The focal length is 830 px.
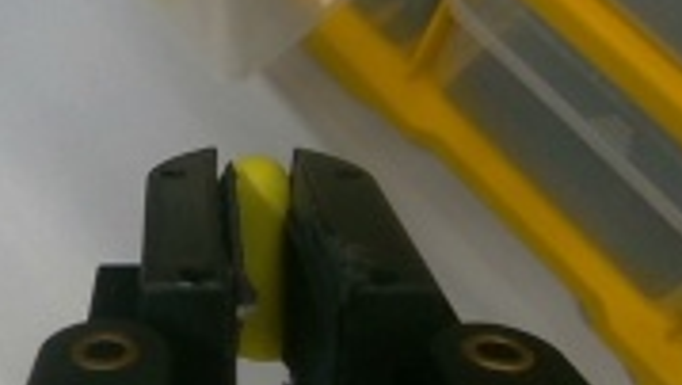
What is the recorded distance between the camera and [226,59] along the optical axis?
0.184 m

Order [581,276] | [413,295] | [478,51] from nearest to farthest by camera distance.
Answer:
1. [413,295]
2. [478,51]
3. [581,276]

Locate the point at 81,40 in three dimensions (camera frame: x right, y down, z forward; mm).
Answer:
(-105, -62, 324)

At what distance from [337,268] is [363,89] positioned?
24.4cm

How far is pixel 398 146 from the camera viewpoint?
32.8 centimetres

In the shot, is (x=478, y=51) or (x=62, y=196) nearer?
(x=478, y=51)

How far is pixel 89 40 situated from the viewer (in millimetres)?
324

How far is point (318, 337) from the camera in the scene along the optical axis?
84 mm

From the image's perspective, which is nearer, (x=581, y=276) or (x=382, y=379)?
(x=382, y=379)

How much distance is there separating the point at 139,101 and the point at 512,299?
0.158 meters

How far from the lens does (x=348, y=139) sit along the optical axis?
1.073 ft

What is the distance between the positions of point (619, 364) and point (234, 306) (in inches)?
10.22

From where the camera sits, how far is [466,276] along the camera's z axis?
0.317m

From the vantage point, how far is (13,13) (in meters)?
0.323

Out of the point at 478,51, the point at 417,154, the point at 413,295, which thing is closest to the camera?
the point at 413,295

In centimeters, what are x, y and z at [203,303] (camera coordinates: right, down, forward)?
(-1.3, 1.0, 7.7)

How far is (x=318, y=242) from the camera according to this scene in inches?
3.43

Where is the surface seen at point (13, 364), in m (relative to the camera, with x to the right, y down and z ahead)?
(-0.117, 0.062, 0.282)

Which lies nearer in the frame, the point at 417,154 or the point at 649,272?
the point at 649,272

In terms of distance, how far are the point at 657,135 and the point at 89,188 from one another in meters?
0.191

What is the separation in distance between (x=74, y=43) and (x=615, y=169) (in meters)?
0.203

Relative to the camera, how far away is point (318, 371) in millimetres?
83

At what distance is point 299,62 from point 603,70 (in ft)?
0.455
